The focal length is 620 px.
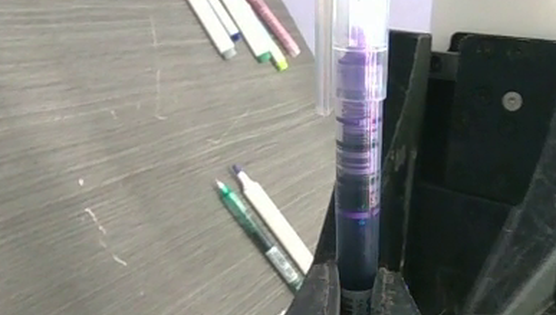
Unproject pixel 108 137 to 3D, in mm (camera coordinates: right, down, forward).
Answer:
(-104, -12, 410)

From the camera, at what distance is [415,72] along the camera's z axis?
18.6 cm

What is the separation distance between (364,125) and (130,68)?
35.9 cm

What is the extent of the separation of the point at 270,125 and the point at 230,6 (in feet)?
0.392

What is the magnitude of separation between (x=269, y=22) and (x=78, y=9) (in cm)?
23.2

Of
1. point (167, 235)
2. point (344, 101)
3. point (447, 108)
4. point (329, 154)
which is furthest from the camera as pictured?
point (329, 154)

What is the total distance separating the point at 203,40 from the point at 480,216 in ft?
1.297

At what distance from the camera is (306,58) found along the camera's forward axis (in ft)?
2.241

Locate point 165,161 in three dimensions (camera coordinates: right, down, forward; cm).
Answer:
(-7.4, 0.4, 43.8)

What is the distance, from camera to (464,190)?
0.631 feet

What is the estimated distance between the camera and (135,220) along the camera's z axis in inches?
15.43

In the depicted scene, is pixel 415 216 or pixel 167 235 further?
pixel 167 235

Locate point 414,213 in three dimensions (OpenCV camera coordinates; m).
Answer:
(0.046, 0.019, 0.203)

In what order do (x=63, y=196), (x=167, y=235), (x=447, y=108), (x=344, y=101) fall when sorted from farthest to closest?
(x=167, y=235)
(x=63, y=196)
(x=447, y=108)
(x=344, y=101)

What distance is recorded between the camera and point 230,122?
516mm

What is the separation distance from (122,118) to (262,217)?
0.415 ft

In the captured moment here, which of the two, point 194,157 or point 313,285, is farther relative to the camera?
point 194,157

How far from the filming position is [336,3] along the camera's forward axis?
0.118m

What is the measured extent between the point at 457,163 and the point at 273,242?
0.982 feet

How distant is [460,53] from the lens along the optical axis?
18.7 cm

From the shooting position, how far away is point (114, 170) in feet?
1.311

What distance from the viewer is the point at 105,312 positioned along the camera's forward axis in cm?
34.3

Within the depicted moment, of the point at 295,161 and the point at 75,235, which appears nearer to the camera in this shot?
the point at 75,235
